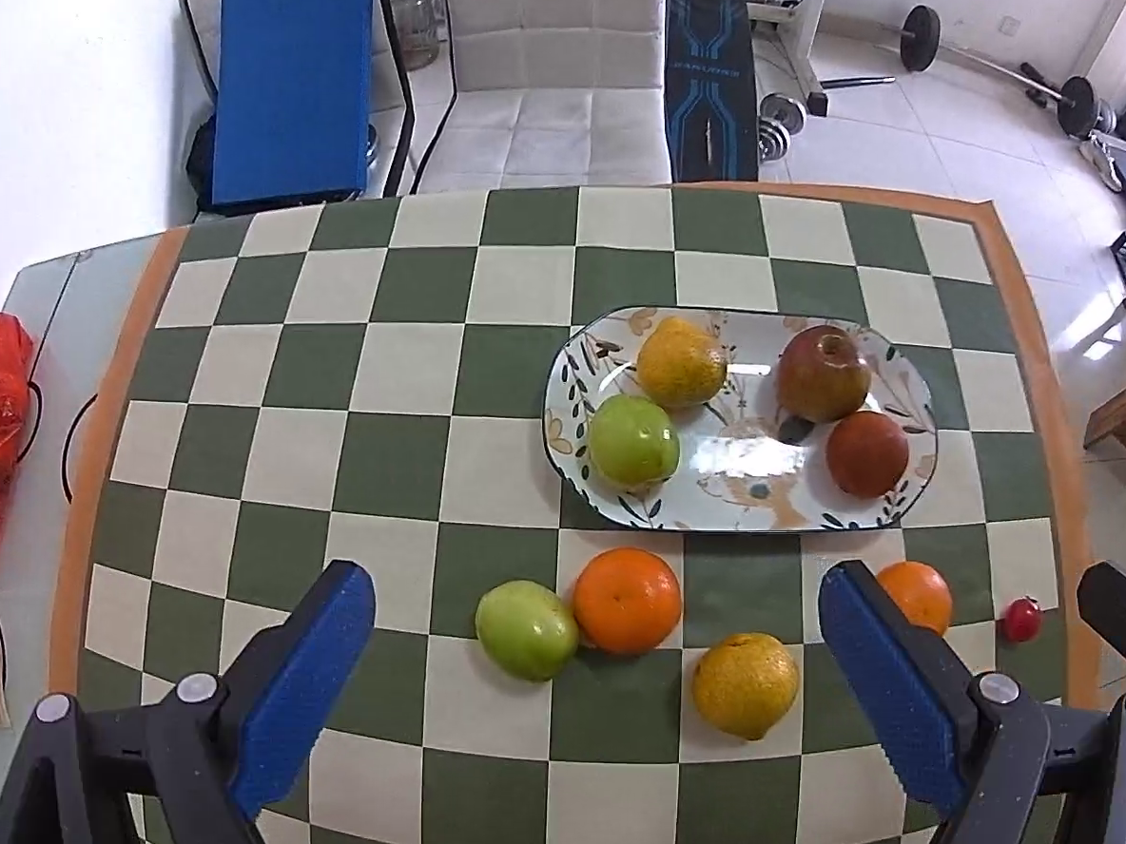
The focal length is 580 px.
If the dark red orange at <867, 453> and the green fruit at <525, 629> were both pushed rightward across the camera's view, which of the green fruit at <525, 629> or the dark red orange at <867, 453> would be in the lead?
The dark red orange
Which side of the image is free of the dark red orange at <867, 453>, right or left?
Left
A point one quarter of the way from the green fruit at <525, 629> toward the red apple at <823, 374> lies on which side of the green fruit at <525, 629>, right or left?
Right
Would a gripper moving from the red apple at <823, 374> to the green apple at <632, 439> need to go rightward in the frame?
No
